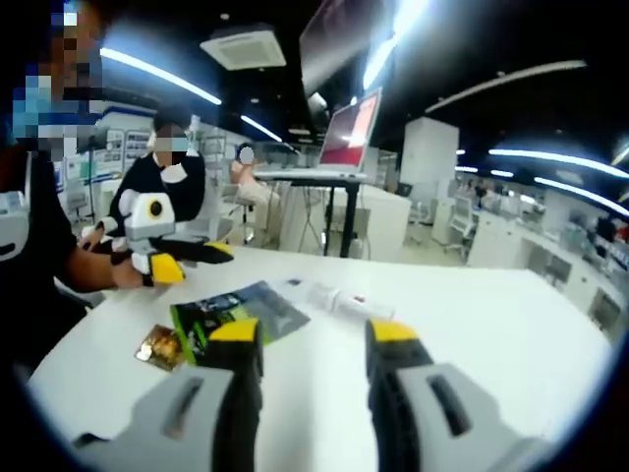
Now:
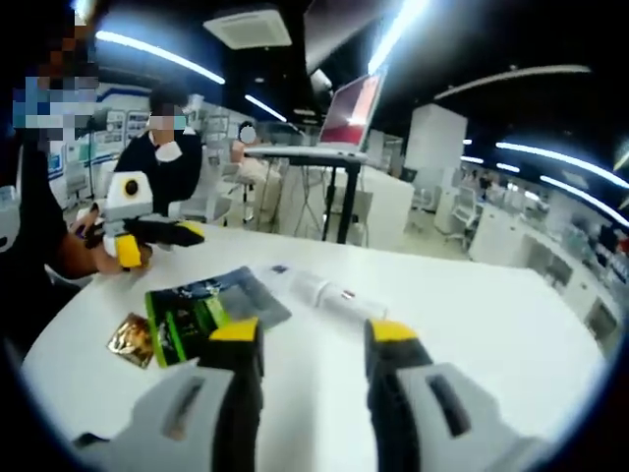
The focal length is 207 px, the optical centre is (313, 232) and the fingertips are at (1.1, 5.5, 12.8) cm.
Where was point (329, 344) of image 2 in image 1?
[343, 345]
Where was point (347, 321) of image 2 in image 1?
[359, 323]
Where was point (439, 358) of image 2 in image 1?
[440, 358]
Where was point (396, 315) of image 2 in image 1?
[400, 316]
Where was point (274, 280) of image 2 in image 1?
[291, 292]
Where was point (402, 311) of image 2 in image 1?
[408, 313]
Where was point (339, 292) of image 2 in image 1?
[350, 299]
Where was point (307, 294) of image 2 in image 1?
[322, 302]
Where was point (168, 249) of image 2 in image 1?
[193, 266]
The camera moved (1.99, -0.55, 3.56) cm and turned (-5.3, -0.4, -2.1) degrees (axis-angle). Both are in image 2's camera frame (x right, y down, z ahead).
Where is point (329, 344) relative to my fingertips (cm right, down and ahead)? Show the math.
Match in image 1: (343, 345)
Lens distortion: too large to triangulate
Depth by eye ~ 19.4 cm
Right of the camera ~ 1.7 cm
Down from the camera ~ 11.8 cm
Offset = (right, down, depth) - fingertips = (1.7, 11.8, 19.4) - (1.1, 5.5, 12.8) = (0.6, 6.3, 6.6) cm
Between the fingers? no
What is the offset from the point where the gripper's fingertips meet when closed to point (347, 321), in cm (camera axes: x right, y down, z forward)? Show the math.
Match in image 1: (359, 323)
Lens distortion: too large to triangulate
Depth by eye ~ 22.4 cm
Right of the camera ~ 3.9 cm
Down from the camera ~ 10.5 cm
Offset = (right, down, depth) - fingertips = (3.9, 10.5, 22.4) - (1.1, 5.5, 12.8) = (2.8, 5.0, 9.6) cm
Between the fingers? no
